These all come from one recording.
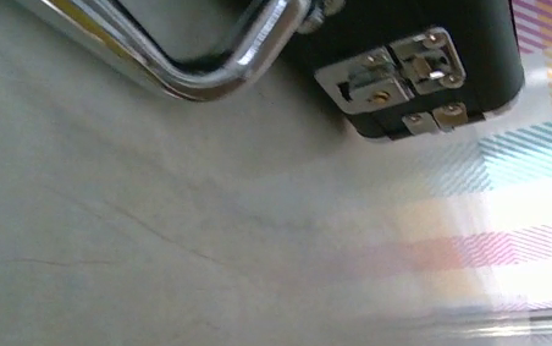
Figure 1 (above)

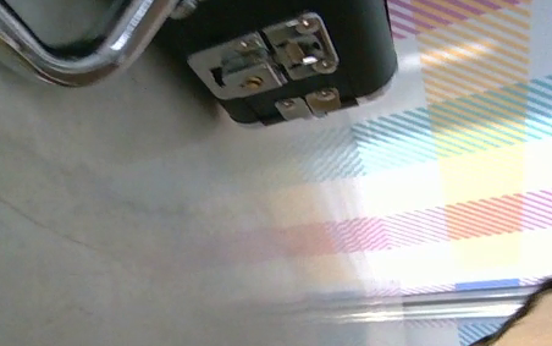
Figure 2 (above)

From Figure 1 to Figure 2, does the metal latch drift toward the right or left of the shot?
left
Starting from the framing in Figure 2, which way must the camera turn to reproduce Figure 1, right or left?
left
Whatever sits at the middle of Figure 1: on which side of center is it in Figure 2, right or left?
left
